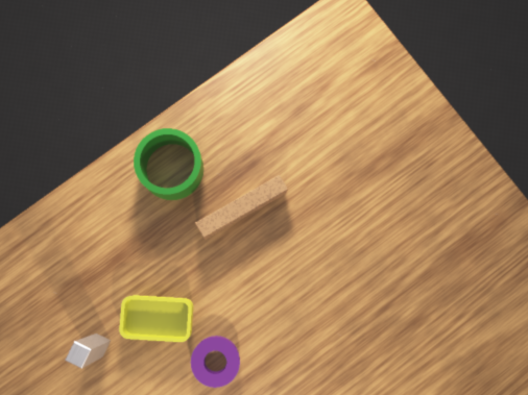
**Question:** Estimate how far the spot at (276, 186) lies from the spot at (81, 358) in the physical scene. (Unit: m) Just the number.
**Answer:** 0.340

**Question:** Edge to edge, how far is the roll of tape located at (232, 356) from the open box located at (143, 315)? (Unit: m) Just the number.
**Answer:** 0.016

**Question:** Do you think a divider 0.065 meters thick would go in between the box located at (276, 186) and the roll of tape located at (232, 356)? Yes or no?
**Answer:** Yes.

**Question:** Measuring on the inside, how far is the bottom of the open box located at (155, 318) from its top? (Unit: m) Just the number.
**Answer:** 0.021

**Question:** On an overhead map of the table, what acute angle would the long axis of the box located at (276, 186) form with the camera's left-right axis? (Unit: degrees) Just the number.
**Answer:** 30

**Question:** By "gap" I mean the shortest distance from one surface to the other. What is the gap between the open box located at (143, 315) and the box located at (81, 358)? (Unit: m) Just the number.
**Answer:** 0.023

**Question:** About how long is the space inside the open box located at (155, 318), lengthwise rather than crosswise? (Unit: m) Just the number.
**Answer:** 0.089

